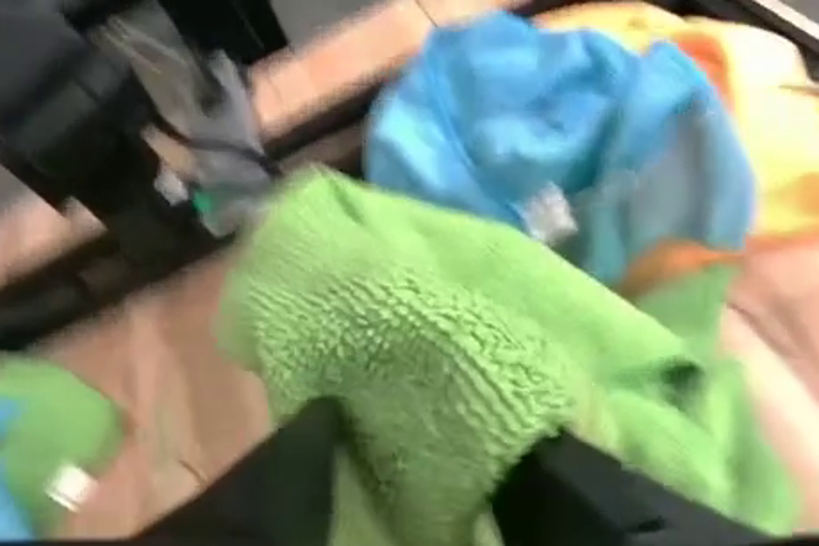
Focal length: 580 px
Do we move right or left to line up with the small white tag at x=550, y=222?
Right.

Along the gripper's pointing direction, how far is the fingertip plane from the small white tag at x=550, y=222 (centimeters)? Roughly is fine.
About 16 centimeters.

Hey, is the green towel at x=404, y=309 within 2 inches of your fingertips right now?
Yes.

